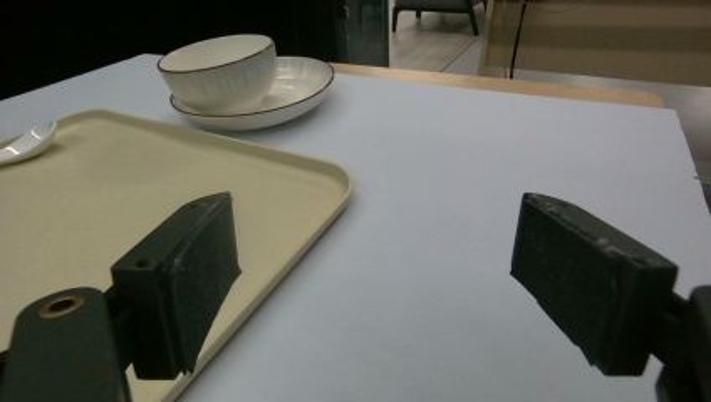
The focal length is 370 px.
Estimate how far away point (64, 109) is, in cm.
47.1
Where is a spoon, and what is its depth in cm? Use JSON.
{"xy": [27, 146], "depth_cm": 36.5}
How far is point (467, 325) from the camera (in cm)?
17.7
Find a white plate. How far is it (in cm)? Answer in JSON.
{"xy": [304, 74], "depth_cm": 43.4}
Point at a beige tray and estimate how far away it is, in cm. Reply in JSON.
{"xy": [126, 166], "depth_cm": 33.7}
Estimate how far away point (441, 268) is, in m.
0.209
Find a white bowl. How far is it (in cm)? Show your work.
Location: (218, 72)
Edge pixels: (161, 74), (274, 74)
Size in the image = 274 − 161 = 113 px
Physical size ≈ 10.3 cm
Depth = focal length × physical size / size in the image = 370 × 10.3 / 113 = 33.7 cm
